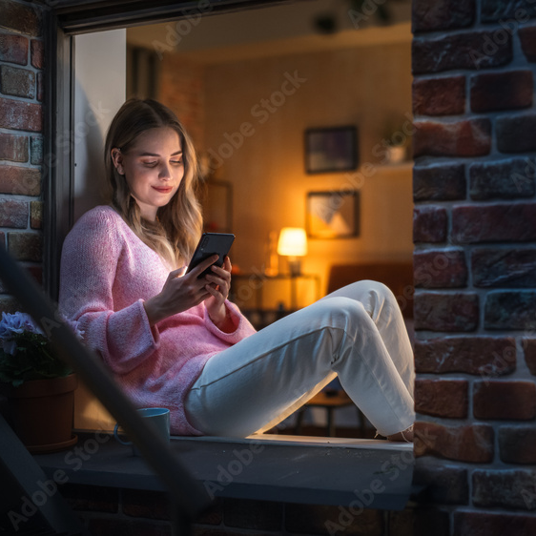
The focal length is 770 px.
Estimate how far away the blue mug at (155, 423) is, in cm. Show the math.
Opposite edges: (113, 431), (170, 431)
True span: about 13.2 cm
Span in the image = 170 - 113 = 57 px
Depth = focal length * true span / span in the image = 770 * 13.2 / 57 = 178.3 cm
